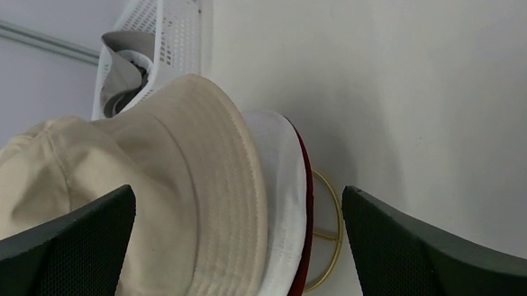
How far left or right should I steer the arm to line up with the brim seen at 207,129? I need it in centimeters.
2 centimeters left

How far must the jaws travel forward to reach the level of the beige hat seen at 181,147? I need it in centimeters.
~7 centimeters

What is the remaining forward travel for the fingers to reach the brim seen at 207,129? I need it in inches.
~3 inches

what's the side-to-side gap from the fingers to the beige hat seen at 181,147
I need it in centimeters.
4 centimeters left

